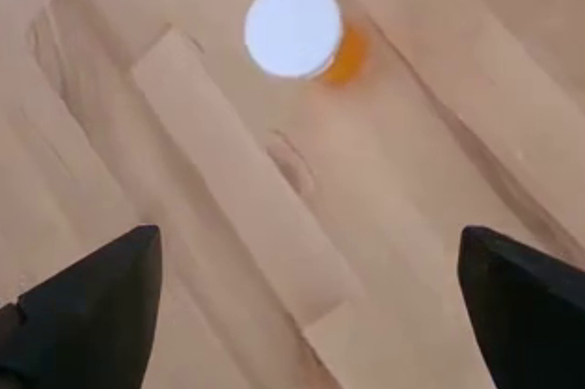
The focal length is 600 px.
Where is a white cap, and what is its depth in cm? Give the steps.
Location: (295, 21)
Opposite edges: (244, 27), (341, 27)
Apparent span = 341 - 244 = 97 px
True span ~ 4.5 cm
Distance from the camera = focal length * true span / apparent span = 600 * 4.5 / 97 = 27.8 cm
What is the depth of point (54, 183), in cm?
40.0
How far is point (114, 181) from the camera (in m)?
0.38
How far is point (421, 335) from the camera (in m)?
0.31
